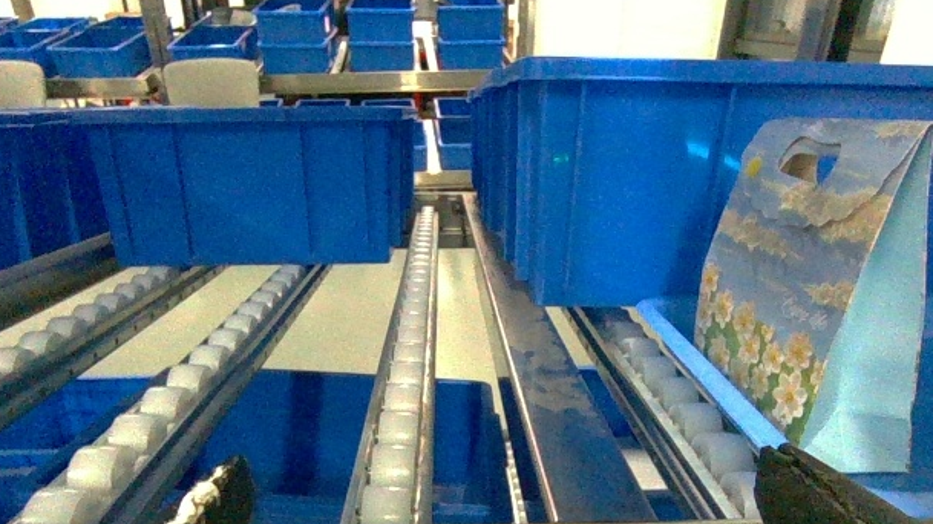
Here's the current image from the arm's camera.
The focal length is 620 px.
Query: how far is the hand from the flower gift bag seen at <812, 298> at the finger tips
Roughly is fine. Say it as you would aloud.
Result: twenty-three centimetres
